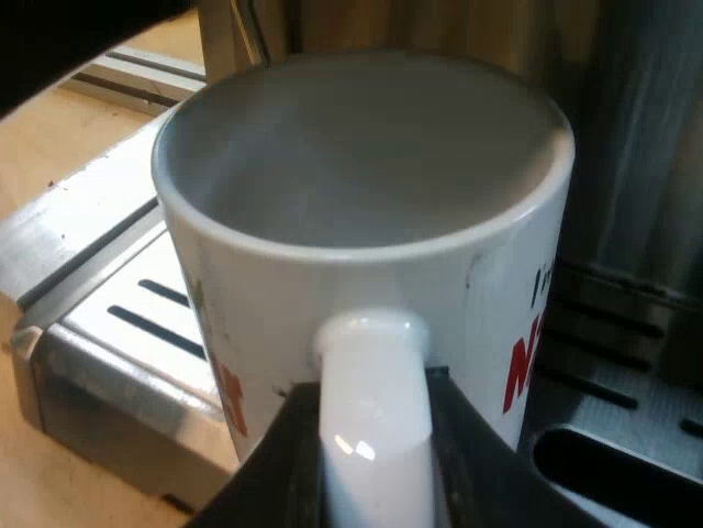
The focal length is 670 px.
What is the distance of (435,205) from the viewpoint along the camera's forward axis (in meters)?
0.176

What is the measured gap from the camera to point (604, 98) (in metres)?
0.213

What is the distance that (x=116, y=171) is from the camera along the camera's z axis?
1.089 feet

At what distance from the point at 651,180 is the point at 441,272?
0.467 feet

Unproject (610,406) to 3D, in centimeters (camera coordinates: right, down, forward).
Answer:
(7.8, 4.1, 21.1)

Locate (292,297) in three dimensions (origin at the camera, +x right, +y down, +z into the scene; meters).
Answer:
(-0.011, 0.004, 0.111)

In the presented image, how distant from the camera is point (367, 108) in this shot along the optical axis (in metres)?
0.168

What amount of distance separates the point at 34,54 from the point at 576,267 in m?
0.204

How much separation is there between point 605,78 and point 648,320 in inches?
3.36

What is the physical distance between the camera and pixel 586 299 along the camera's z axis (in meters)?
0.246

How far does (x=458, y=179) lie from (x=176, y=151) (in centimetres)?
6.9

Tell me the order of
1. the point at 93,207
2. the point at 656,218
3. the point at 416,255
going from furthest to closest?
the point at 93,207 > the point at 656,218 > the point at 416,255

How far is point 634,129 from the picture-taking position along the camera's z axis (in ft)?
0.705

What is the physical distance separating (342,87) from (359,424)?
10.0cm

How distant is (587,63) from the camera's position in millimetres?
208

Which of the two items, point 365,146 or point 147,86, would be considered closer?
point 365,146

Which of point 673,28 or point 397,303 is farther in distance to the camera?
point 673,28

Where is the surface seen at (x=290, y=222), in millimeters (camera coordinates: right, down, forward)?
(-19, -14, 179)

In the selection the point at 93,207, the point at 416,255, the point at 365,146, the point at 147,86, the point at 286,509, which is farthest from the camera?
the point at 147,86

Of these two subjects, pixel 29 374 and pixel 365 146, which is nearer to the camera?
pixel 365 146

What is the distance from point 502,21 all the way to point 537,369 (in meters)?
0.112

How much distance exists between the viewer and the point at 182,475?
0.743ft

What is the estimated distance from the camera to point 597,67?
20.8 cm
